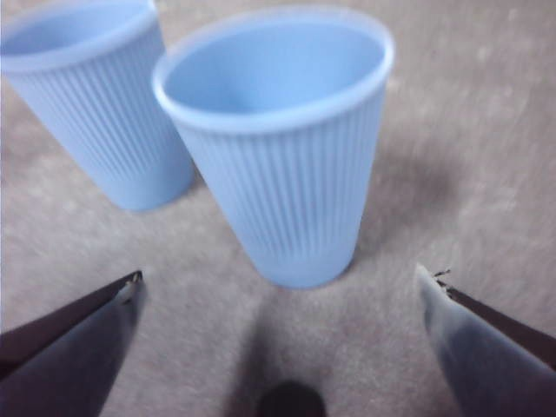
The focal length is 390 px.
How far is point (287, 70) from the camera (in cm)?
17.2
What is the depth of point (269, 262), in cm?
17.8
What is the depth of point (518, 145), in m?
0.24
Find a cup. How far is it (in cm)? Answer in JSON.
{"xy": [271, 95], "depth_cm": 18.0}
